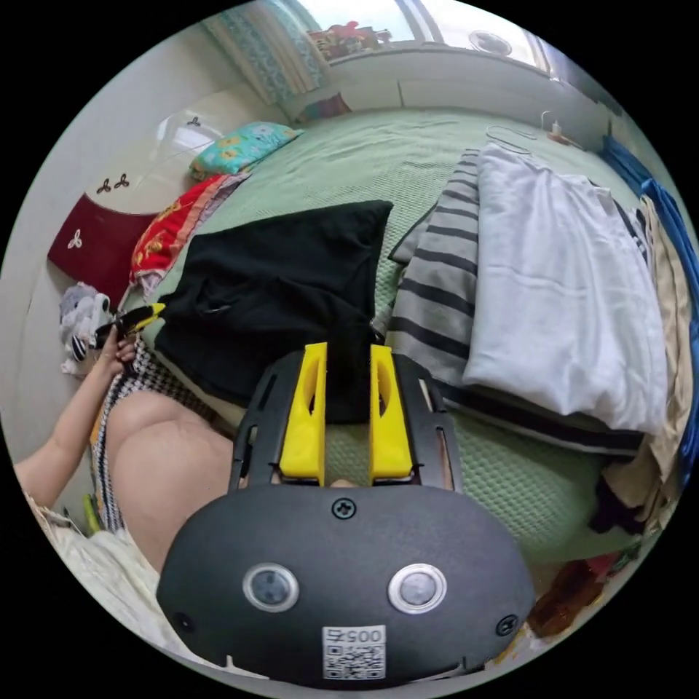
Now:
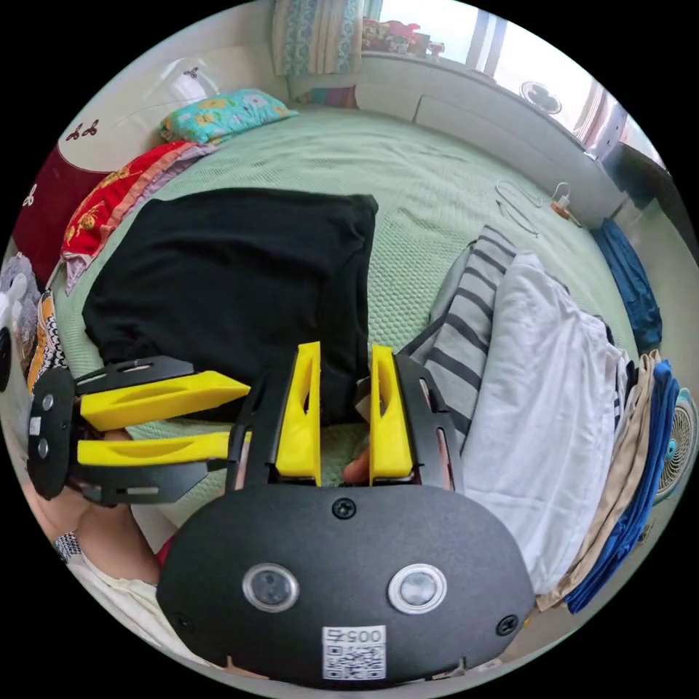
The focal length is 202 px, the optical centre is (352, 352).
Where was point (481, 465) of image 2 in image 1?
[495, 251]
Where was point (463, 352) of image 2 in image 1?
[458, 205]
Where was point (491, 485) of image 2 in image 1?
[515, 266]
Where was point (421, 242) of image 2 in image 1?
[423, 176]
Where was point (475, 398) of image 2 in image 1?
[476, 223]
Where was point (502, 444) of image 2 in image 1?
[506, 236]
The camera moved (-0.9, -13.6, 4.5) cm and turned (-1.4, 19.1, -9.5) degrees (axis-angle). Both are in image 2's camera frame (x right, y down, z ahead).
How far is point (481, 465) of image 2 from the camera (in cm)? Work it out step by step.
Match in image 1: (495, 251)
Lens distortion: too large to triangulate
Depth: about 10.2 cm
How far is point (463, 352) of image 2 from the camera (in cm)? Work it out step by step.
Match in image 1: (458, 205)
Lens distortion: too large to triangulate
Depth: about 13.7 cm
